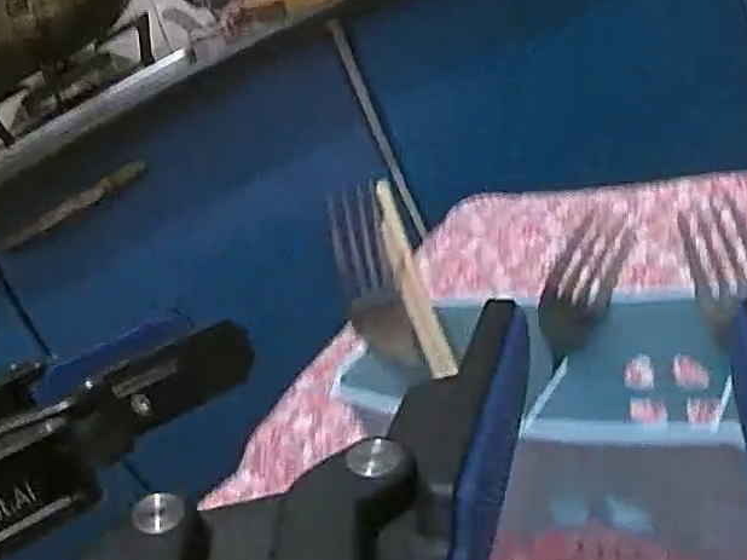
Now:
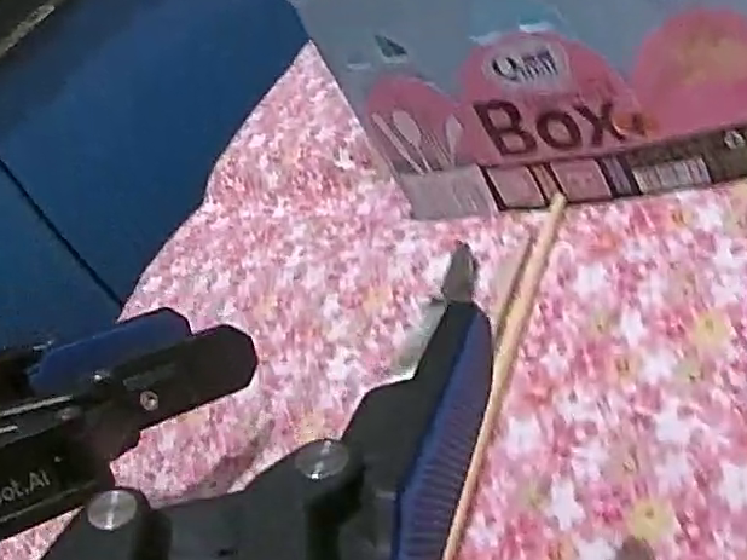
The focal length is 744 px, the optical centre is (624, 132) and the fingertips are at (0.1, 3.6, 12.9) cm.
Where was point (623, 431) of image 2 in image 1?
out of view
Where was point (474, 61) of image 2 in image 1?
[556, 534]
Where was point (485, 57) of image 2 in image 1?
[569, 535]
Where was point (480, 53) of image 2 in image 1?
[564, 530]
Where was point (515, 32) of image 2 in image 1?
[607, 525]
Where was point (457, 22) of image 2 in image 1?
[538, 499]
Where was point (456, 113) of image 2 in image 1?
[527, 557]
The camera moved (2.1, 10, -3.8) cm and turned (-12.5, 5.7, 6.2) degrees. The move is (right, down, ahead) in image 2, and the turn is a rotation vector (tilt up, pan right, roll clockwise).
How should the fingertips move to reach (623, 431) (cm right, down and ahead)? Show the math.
In image 1: out of view, so can't triangulate
Depth by eye ~ 19.8 cm
Right of the camera ~ 0.0 cm
Down from the camera ~ 8.4 cm
From the fingertips = (right, down, depth) - fingertips = (0.0, 8.4, 19.8) - (0.1, 3.6, 12.9) = (-0.1, 4.8, 6.9) cm
Between the fingers? no
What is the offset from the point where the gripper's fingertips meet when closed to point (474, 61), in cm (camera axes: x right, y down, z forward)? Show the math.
In image 1: (556, 534)
Lens distortion: too large to triangulate
Depth by eye ~ 25.2 cm
Right of the camera ~ -5.2 cm
Down from the camera ~ -2.5 cm
From the fingertips = (right, down, depth) - fingertips = (-5.2, -2.5, 25.2) - (0.1, 3.6, 12.9) = (-5.3, -6.1, 12.3) cm
Between the fingers? no
